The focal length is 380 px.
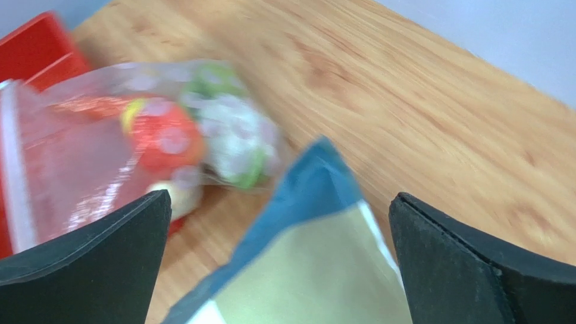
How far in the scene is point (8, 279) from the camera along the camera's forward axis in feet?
0.22

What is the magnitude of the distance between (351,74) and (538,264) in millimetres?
485

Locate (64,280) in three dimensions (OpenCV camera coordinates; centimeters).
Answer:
(-4.6, 2.4, 7.8)

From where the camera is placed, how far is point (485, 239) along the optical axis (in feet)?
0.32

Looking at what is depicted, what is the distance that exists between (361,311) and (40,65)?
2.136 feet

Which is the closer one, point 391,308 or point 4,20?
point 391,308

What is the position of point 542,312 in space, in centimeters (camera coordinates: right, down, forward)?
(4.1, 2.4, 6.3)

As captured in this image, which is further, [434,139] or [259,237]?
[434,139]

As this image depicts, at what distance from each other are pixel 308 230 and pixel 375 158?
0.18 metres

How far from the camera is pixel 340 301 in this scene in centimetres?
29.5

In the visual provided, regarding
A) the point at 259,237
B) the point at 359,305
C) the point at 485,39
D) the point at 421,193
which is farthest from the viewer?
the point at 485,39

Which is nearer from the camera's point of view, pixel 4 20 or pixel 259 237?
pixel 259 237

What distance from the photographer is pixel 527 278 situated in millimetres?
67

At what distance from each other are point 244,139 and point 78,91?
19.2 centimetres

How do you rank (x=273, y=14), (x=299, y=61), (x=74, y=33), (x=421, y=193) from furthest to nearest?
1. (x=74, y=33)
2. (x=273, y=14)
3. (x=299, y=61)
4. (x=421, y=193)

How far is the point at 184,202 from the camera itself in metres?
0.41

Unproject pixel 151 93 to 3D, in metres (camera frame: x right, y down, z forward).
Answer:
(-0.150, -0.075, 0.415)

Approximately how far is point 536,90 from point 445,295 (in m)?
0.48

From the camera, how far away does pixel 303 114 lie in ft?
1.73

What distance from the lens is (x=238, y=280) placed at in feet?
1.03

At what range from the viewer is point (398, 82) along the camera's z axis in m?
0.52

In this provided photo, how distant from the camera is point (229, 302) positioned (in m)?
0.30

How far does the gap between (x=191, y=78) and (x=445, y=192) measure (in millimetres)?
322
